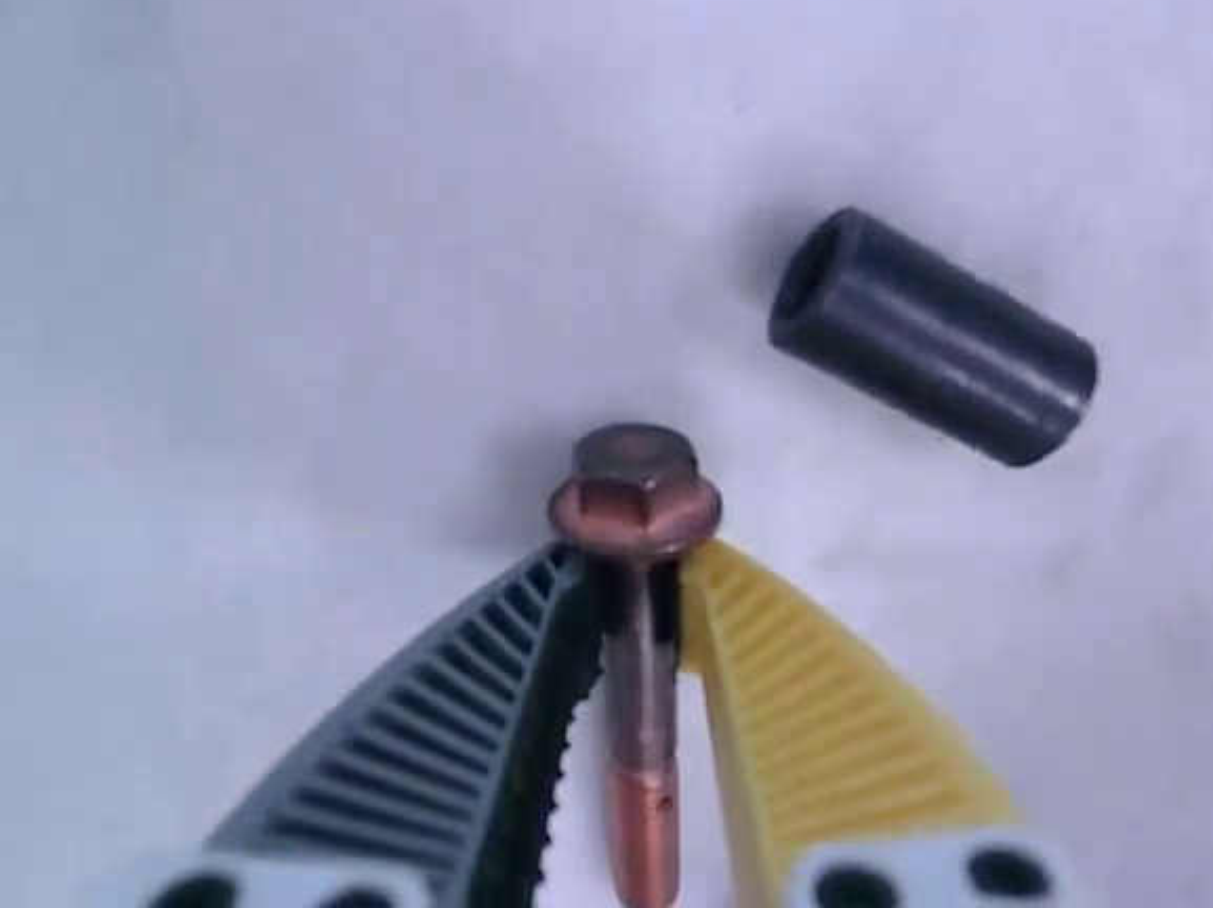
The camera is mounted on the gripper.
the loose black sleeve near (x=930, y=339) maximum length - 4.0 centimetres
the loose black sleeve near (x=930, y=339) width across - 1.8 centimetres
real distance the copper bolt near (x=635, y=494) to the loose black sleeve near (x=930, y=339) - 3.9 centimetres
